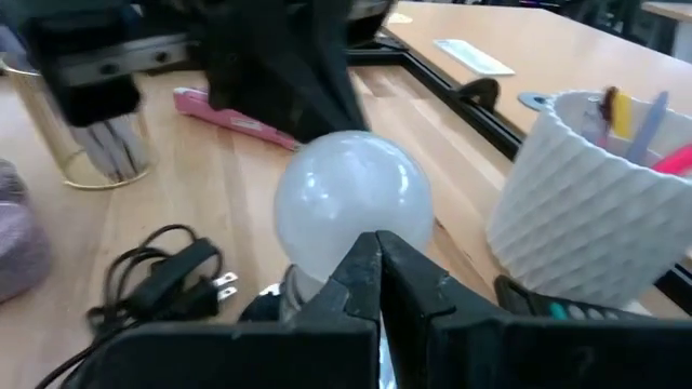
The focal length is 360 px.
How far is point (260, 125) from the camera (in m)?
0.368
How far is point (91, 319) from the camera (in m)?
0.208
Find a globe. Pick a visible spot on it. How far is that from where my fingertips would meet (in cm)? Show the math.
Where the fingertips would meet: pixel (378, 256), depth: about 10.9 cm
Globe: pixel (351, 200), depth: about 11.8 cm
Forward = object depth - fingertip depth = 11.8 - 10.9 = 0.9 cm
Right of the fingertips: about -0.8 cm
Down from the fingertips: about -1.7 cm
Total distance = sqrt(forward^2 + right^2 + down^2) = sqrt(0.9^2 + (-0.8)^2 + (-1.7)^2) = 2.1 cm
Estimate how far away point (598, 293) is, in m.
0.230
